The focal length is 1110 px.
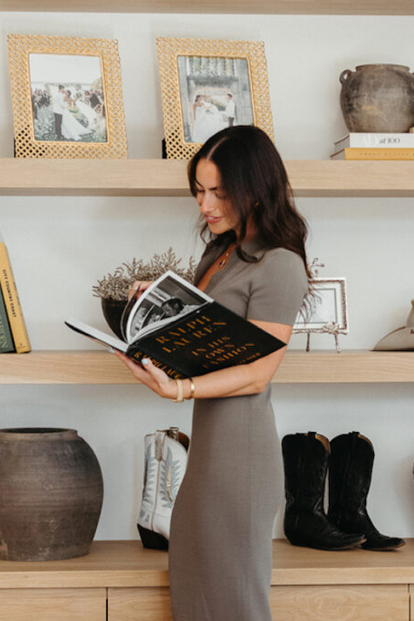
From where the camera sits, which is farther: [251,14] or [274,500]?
[251,14]

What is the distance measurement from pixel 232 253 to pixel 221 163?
0.20m

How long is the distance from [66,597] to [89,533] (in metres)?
0.21

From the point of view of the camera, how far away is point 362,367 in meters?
2.77

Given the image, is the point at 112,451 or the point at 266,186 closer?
the point at 266,186

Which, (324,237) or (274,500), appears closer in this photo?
(274,500)

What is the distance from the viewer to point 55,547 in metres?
2.70

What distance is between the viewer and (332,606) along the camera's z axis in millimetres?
2631

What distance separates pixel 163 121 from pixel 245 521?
120cm

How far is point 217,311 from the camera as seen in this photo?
7.09ft

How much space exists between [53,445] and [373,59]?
139 centimetres

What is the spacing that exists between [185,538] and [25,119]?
1.18m

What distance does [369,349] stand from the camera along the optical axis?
3.10m

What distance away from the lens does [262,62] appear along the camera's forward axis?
2.98 m

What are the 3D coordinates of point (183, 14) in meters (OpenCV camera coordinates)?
(-0.06, -0.80, 3.11)

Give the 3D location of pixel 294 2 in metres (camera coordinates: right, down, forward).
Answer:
(0.23, -0.80, 2.98)

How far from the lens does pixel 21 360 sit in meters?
2.72

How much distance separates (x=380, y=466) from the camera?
10.1 ft

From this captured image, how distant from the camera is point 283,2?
2.98 m

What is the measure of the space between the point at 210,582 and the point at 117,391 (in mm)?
851

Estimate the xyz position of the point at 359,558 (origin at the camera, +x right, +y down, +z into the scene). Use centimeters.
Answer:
(38, 62, 275)
